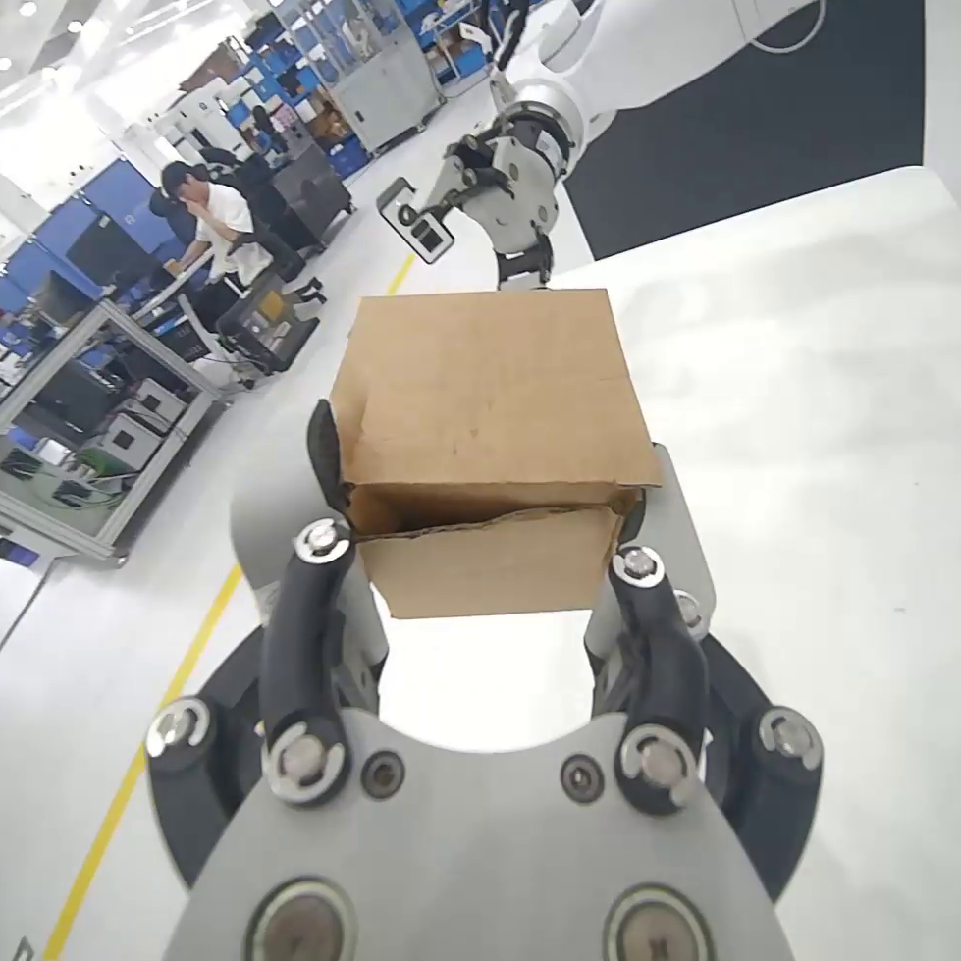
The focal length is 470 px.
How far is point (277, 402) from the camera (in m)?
2.756
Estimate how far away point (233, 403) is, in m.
3.152
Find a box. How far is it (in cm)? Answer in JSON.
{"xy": [500, 454], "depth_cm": 11.0}
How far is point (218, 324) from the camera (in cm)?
278.6
